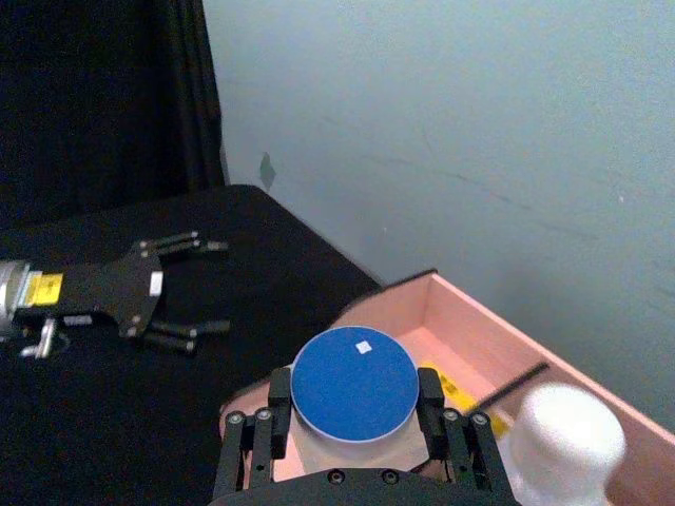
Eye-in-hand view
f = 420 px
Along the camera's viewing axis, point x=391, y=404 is 145 mm out.
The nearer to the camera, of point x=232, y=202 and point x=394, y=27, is point x=394, y=27.
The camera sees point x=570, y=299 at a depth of 338 mm.
